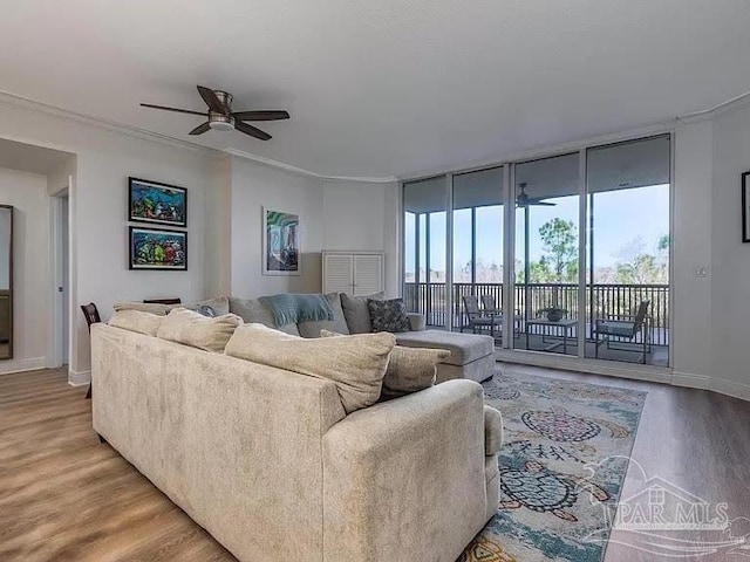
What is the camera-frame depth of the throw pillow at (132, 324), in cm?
232.0
